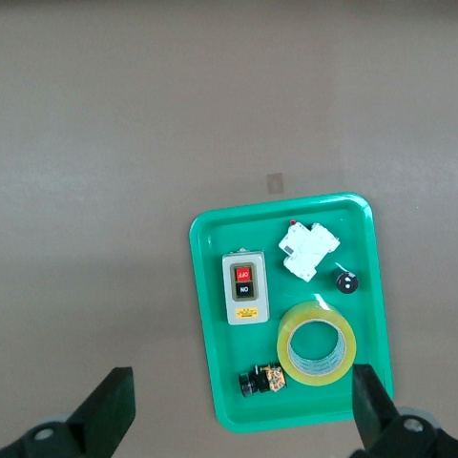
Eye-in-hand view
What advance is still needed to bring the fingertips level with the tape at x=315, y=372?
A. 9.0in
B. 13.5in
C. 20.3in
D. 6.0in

B

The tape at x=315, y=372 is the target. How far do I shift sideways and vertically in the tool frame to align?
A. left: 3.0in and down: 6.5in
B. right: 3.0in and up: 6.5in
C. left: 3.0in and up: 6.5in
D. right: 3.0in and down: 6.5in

D

